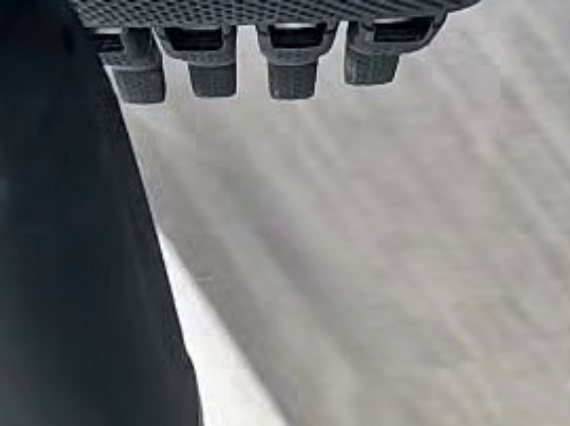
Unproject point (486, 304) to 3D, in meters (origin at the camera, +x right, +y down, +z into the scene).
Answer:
(0.290, 0.134, 0.957)

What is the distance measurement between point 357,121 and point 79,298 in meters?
0.939

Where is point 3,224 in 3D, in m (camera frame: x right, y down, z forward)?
(-0.021, 0.001, 0.047)

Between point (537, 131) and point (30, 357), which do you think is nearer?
point (30, 357)

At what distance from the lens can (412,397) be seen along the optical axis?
3.755 ft

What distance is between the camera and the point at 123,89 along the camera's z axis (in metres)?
0.126

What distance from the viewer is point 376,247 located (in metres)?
1.053

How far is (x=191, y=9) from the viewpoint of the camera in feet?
0.260

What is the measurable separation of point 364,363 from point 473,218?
1.342 feet

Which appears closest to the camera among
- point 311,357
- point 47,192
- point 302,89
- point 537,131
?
point 47,192

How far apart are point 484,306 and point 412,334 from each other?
15.7cm

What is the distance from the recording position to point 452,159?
2.926 ft

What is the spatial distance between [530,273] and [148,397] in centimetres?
89.6

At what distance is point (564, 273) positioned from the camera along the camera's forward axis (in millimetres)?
855

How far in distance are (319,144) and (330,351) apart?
0.431 meters

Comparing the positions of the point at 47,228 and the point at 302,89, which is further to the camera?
the point at 302,89

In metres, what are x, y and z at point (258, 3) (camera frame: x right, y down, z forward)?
(-0.003, -0.027, 0.081)

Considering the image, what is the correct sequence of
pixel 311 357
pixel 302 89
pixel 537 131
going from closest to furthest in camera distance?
pixel 302 89, pixel 537 131, pixel 311 357

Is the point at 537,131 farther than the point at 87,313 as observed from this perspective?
Yes

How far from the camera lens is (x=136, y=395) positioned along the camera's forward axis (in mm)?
61

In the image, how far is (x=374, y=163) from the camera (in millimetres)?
985

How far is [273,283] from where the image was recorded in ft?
4.188

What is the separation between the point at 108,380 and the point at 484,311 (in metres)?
0.966
